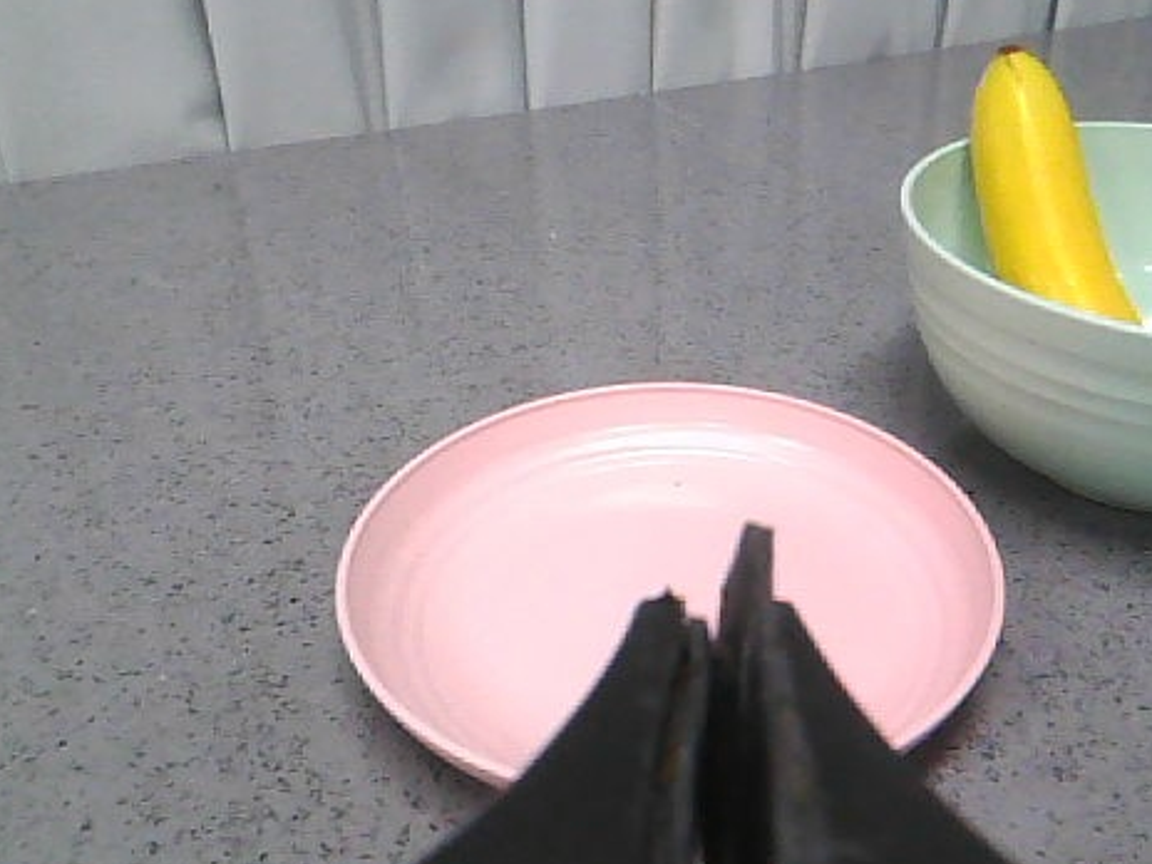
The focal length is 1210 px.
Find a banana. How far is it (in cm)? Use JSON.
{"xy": [1029, 165], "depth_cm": 44.8}
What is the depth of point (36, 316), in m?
0.536
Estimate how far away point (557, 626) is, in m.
0.363
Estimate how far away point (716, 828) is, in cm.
10.8
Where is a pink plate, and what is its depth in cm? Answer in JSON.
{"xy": [497, 564], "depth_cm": 38.5}
